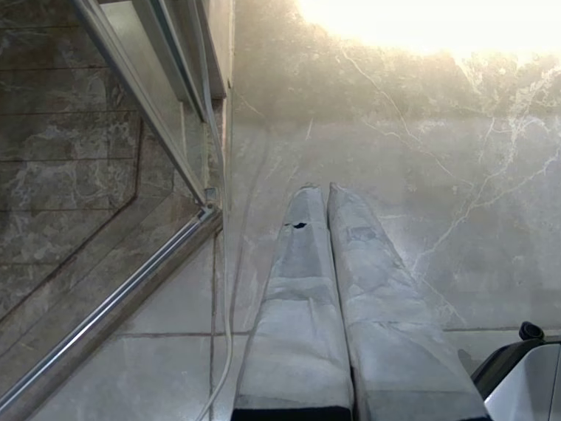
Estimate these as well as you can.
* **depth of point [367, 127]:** 76.0 centimetres
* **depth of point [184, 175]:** 56.2 centimetres
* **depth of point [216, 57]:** 63.1 centimetres
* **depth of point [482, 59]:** 79.1 centimetres
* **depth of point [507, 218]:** 71.4 centimetres
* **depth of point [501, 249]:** 70.0 centimetres
